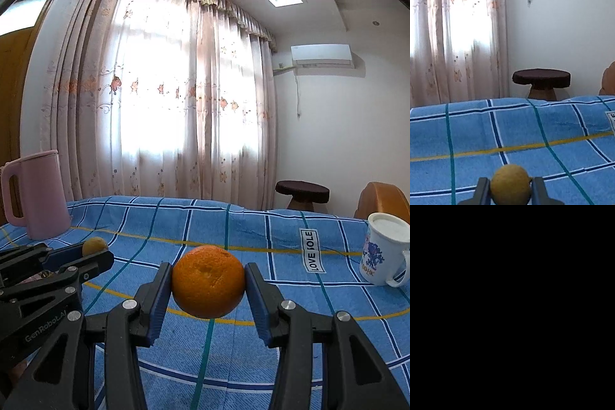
Pixel (555, 93) — depth?
Options: 1.386 meters | 0.806 meters | 2.385 meters | 0.468 meters

2.385 meters

Guess how far the small brownish-green fruit at (510, 188) is from the lens.
Options: 0.103 meters | 0.056 meters

0.103 meters

If I'm looking through this camera, how far away is the blue checked cloth at (435, 137)?
Options: 0.162 meters | 1.300 meters | 0.649 meters | 0.325 meters

0.325 meters

Range to pixel (564, 41)?
Options: 2.358 meters | 4.837 meters

2.358 meters

How far back from the lens is pixel (431, 196)?
Options: 0.432 meters | 0.225 meters | 0.832 meters | 0.117 meters

0.225 meters

If you stretched a string from the small brownish-green fruit at (510, 188) straight to the blue checked cloth at (435, 137), how long would it be?
Options: 0.257 meters | 0.419 meters

0.257 meters

What depth would a depth sensor at the camera report for pixel (533, 72)?
Options: 4.205 meters | 2.228 meters

2.228 meters

